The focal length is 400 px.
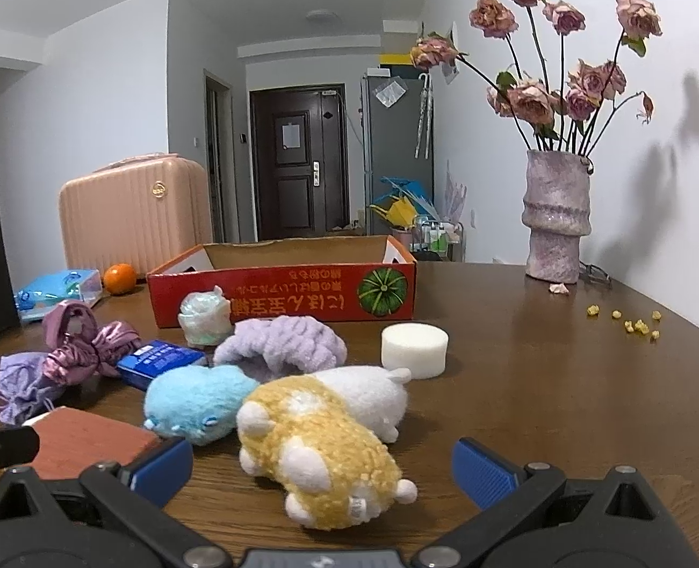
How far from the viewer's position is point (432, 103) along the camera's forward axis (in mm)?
2938

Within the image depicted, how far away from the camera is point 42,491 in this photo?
56 mm

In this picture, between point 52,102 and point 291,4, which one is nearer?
point 52,102

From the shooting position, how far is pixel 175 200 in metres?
0.674

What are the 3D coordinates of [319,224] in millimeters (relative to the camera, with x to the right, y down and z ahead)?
(-371, -756, 5015)

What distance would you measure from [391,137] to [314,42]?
213.3 cm

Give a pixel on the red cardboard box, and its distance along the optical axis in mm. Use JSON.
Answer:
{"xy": [280, 292], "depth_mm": 459}

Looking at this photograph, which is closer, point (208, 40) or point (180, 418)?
point (180, 418)

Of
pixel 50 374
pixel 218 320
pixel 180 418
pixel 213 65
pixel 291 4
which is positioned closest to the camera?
pixel 180 418

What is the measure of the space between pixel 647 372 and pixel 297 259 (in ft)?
1.793

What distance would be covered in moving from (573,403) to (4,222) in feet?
14.248

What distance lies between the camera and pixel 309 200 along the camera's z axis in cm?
494.1

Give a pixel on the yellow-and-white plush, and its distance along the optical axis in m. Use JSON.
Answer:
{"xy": [323, 442], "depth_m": 0.171}

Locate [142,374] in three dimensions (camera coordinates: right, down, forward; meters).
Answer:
(-0.177, 0.073, 0.304)

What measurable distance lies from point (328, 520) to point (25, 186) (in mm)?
3990

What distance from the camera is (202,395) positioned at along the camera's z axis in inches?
9.68

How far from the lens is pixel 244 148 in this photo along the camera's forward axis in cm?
454.8

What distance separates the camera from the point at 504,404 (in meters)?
0.294

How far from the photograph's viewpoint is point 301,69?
442.5 centimetres
